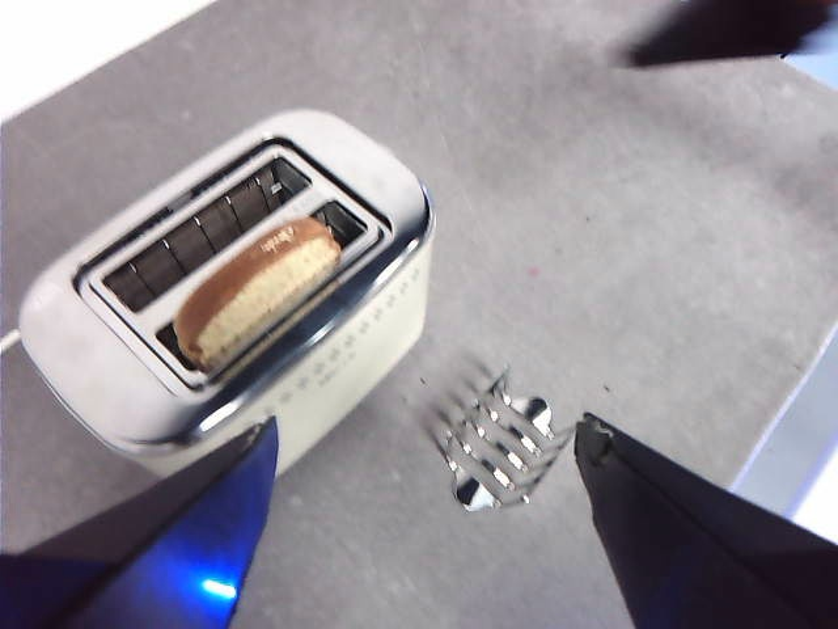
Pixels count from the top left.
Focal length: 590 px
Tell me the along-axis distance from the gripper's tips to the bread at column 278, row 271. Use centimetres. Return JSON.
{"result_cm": 19.3}
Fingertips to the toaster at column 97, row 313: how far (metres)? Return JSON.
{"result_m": 0.290}
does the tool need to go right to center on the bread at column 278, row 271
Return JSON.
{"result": false}
